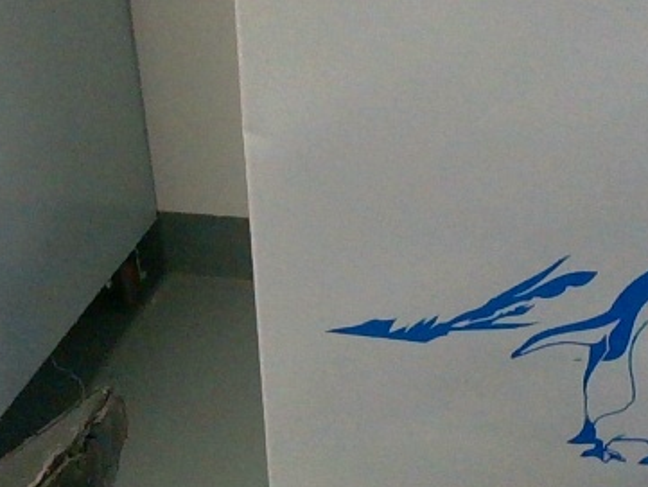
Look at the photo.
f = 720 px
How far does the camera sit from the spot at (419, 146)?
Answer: Roughly 280 mm.
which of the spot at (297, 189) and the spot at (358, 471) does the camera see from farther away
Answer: The spot at (358, 471).
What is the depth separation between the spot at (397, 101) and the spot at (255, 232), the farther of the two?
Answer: Roughly 46 mm.
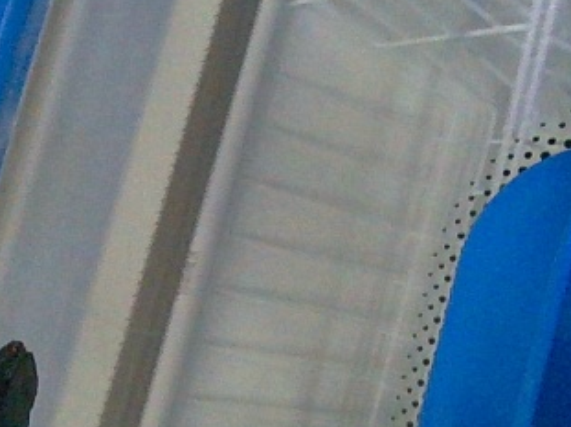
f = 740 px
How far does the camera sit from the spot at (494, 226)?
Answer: Roughly 110 mm.
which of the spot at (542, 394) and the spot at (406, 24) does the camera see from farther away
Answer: The spot at (406, 24).
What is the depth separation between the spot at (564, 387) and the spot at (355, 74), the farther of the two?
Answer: Roughly 407 mm.
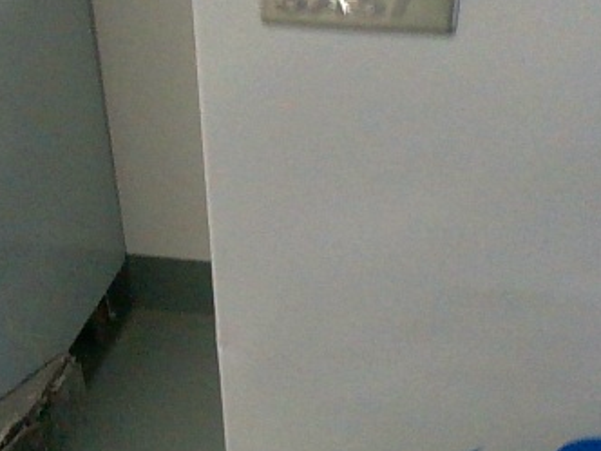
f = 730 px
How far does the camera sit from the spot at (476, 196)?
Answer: Roughly 291 mm.
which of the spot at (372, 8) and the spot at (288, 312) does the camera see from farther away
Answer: The spot at (288, 312).
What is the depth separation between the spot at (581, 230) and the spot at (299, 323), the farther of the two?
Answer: Roughly 55 mm.
